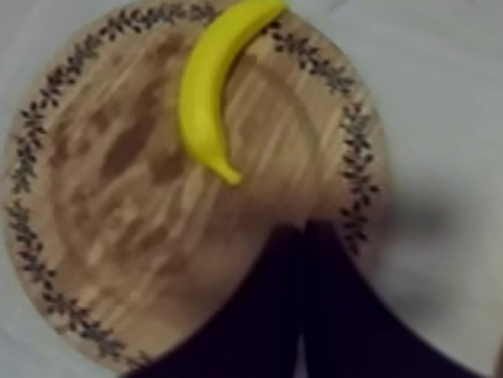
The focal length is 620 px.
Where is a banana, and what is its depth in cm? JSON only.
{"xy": [243, 19], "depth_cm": 45.7}
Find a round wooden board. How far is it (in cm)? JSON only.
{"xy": [135, 235], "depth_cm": 44.4}
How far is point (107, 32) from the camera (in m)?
0.494
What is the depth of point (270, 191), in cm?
45.1
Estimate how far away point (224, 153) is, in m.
0.448
